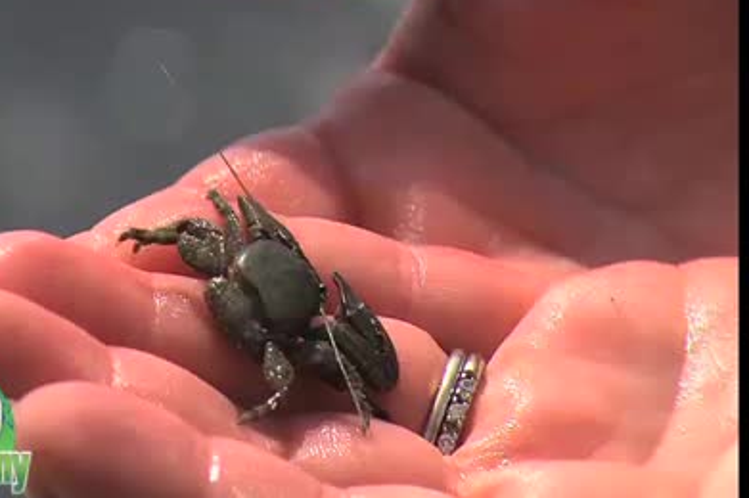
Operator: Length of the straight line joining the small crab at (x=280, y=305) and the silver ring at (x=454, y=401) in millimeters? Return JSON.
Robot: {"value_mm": 31}
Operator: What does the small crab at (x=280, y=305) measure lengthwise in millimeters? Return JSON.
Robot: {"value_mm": 42}
